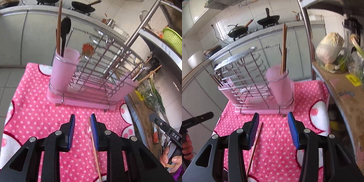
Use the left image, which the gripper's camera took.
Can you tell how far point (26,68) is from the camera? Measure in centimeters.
27.6 cm
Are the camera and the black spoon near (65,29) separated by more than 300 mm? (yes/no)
No
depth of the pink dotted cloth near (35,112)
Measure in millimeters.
209 mm
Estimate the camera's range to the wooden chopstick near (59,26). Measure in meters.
0.130 m
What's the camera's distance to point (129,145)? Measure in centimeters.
6.2 cm
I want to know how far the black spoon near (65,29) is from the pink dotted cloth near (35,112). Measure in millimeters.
234 mm
